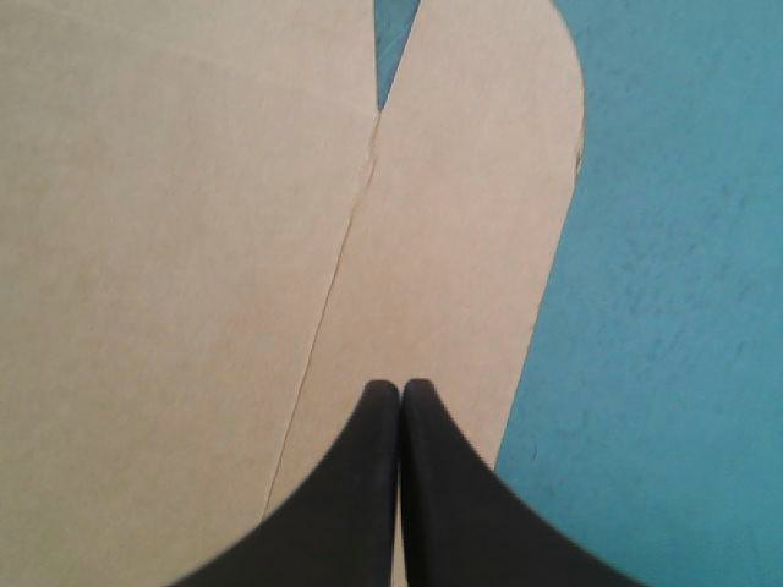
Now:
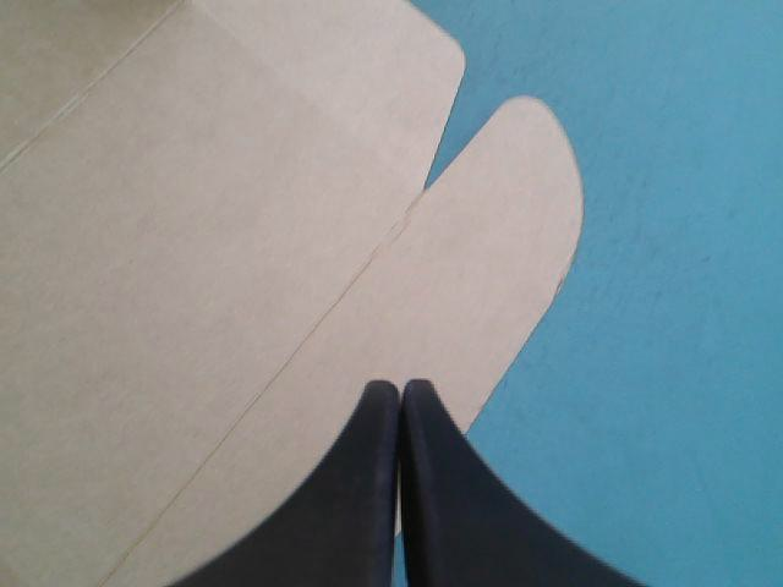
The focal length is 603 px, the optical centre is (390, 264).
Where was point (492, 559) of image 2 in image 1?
on the gripper
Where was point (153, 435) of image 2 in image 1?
[138, 528]
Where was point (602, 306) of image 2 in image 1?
[662, 369]
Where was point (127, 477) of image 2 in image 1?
[117, 569]
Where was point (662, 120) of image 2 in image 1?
out of view
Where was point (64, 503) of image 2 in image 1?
out of view
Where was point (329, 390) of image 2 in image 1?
hidden
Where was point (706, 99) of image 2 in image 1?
out of view
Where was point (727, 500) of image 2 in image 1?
out of view
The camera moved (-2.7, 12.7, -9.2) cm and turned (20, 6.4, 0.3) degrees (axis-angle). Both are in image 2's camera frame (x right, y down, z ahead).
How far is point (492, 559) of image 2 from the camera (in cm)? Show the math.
In image 1: it moves with the camera, so can't triangulate
Depth ≈ 6.4 cm
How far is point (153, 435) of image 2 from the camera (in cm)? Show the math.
In image 1: (138, 528)
Lens distortion: small
Corrected for the turn = (138, 528) rotated by (-20, -6.4, -0.3) degrees = (-29, 874)
Disparity in y = 874 - 435 = 439 px
Pixels from centre = 874 - 264 = 610 px
Depth = (focal length · move down - pixels from centre · move ahead) / disparity = (603 · 12.7 - 610 · (-9.2)) / 439 = (7658.1 - (-5612)) / 439 = 13270.1 / 439 = 30.2 cm
